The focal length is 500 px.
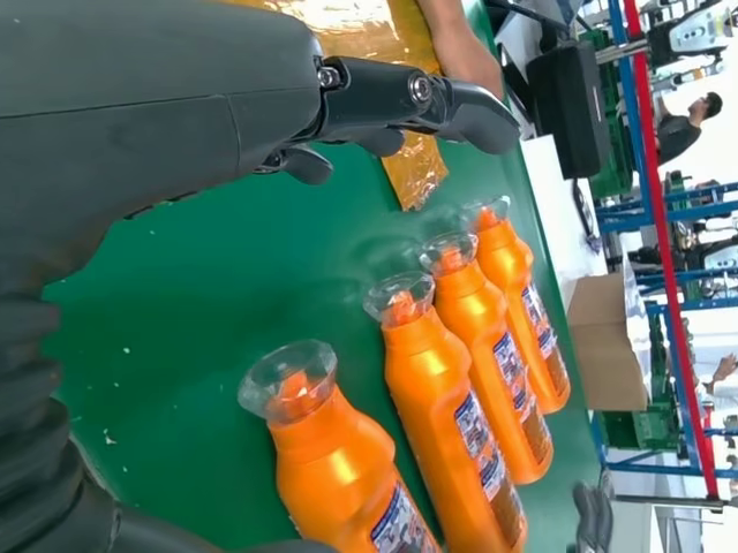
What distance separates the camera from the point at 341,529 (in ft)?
0.98

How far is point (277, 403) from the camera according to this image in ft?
0.95

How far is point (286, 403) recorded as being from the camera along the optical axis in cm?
28.9

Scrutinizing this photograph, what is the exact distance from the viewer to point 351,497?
0.977 ft
